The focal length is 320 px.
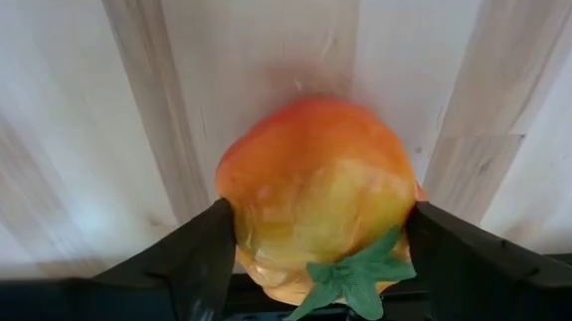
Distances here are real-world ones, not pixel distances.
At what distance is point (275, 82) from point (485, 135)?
99 mm

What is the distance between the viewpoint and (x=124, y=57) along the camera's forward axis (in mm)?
116

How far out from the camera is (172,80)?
0.401 feet

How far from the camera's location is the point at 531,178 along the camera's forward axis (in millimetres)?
163

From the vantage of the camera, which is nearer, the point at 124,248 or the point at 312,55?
the point at 312,55

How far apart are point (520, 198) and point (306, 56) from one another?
14.3 centimetres

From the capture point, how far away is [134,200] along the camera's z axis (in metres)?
0.159

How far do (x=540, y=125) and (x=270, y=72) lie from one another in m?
0.124

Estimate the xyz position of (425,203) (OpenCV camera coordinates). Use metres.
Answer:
(0.043, 0.013, 0.099)

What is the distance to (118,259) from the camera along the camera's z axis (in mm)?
189

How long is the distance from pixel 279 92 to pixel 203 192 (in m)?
0.064

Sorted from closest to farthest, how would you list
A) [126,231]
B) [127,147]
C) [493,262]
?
[493,262] < [127,147] < [126,231]

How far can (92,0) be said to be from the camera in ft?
0.342

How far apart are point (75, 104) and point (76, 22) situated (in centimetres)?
3.3

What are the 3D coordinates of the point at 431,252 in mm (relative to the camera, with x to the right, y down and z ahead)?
(39, 25, 86)

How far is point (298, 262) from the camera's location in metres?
0.096

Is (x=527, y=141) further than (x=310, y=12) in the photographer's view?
Yes

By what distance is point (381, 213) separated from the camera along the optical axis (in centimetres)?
9.3

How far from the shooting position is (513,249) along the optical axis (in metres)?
0.068

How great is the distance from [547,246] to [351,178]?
191mm

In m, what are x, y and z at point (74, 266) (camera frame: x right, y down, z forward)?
(-0.126, 0.063, 0.191)

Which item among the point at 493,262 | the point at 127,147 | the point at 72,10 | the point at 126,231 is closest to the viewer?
the point at 493,262
